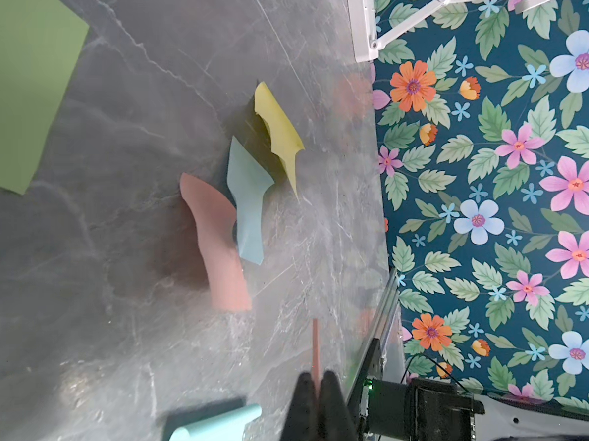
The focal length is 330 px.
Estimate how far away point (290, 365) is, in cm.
29.7
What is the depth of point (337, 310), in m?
0.408
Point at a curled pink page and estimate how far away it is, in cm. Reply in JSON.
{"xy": [215, 213], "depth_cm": 21.2}
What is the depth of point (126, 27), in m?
0.161
